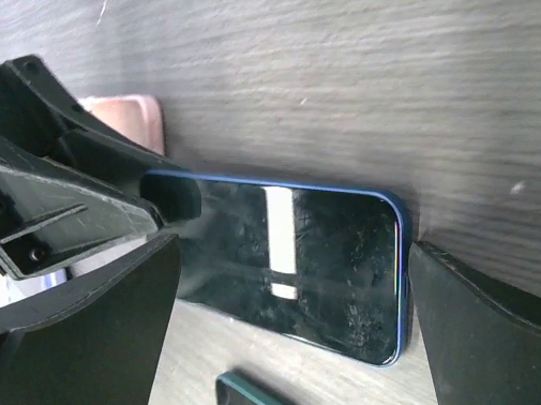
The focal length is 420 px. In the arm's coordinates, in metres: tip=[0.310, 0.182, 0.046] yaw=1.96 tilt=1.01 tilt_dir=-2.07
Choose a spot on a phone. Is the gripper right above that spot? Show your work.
Phone: at (302, 261)
Spot straight below the gripper: (331, 240)
Gap right in the picture ≈ -0.016 m
Gap up in the picture ≈ -0.013 m
Picture right, in the arm's axes = (cos(yaw), sin(yaw)) = (cos(1.96), sin(1.96)) = (-0.379, 0.925)
Picture up, in the arm's axes = (-sin(yaw), cos(yaw)) = (-0.925, -0.379)
Move = gap right × picture right + gap up × picture up = -0.016 × (-0.379, 0.925) + (-0.013) × (-0.925, -0.379) = (0.018, -0.010) m
Target = tip + move = (0.310, 0.182) + (0.018, -0.010) = (0.328, 0.172) m
Distance to move = √(0.018² + (-0.010)²) = 0.021 m
Lined up (within 0.02 m)? 0.021 ≥ 0.02, so no
